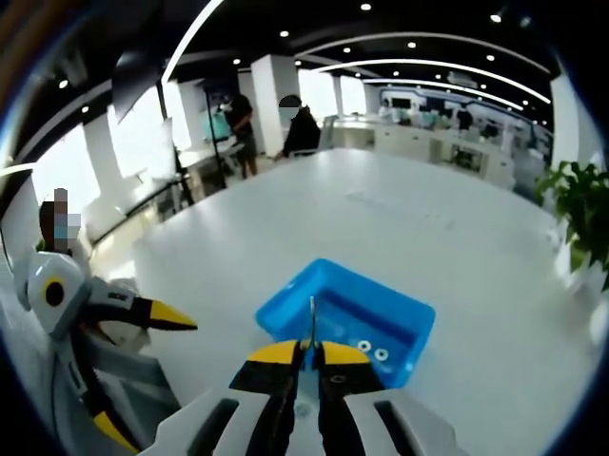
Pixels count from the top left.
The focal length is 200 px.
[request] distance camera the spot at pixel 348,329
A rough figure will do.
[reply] About 9 inches.
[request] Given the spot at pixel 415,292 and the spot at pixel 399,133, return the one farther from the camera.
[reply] The spot at pixel 399,133.
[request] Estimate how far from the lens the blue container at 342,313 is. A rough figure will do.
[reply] About 10 inches.
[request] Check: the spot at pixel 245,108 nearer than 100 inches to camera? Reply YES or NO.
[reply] YES.
